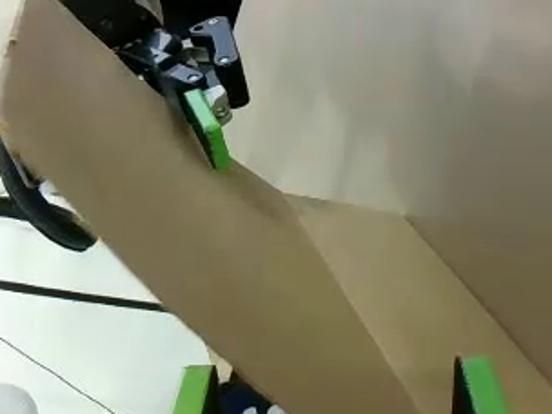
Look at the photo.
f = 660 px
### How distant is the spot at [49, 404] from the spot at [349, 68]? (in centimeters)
82.5cm.

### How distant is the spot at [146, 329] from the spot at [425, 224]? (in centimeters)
84.7cm.

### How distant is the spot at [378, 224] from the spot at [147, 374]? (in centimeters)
85.6cm.

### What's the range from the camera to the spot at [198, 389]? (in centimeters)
13.4cm.

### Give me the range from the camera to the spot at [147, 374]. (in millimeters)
1121mm.

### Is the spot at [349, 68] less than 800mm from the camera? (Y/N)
Y.

